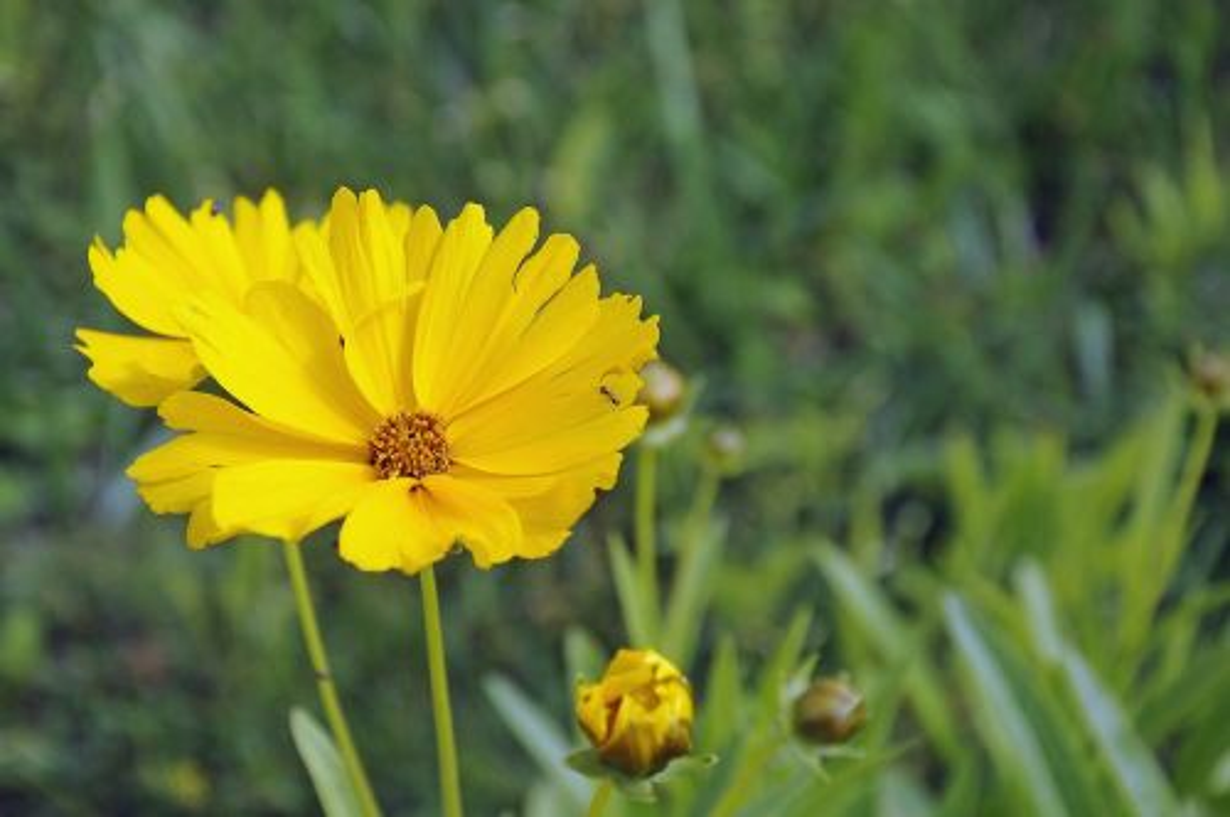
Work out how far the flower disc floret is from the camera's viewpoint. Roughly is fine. 9 in
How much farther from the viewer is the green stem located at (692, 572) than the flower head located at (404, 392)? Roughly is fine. 4 in
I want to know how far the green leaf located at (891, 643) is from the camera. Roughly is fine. 15 in
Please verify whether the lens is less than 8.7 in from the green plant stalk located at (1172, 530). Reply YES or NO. NO
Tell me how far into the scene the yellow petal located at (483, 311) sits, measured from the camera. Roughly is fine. 9 in
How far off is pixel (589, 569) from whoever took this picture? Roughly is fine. 17 in
